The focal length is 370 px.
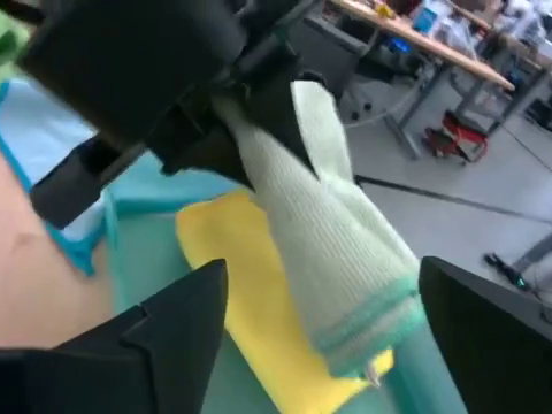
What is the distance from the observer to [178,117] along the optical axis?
15.1 cm

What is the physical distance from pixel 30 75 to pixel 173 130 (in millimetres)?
67

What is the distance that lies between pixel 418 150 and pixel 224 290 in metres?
2.97

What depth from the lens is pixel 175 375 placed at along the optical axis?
0.07m

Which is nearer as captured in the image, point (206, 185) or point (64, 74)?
point (64, 74)

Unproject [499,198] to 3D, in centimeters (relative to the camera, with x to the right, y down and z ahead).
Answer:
(183.7, -7.1, 299.9)

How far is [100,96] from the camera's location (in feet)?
0.31

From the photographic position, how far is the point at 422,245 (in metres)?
2.05

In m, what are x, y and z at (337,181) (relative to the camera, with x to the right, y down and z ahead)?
(0.032, -0.013, 0.190)

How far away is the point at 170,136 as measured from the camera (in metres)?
0.15

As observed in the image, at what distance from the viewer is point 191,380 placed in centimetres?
7.9

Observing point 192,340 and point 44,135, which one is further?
point 44,135

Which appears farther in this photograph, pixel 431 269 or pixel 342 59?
pixel 342 59

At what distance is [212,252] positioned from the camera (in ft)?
0.83

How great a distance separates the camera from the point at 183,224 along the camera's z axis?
265mm

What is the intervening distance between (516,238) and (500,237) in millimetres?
195

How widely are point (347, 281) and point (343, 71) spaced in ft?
6.28
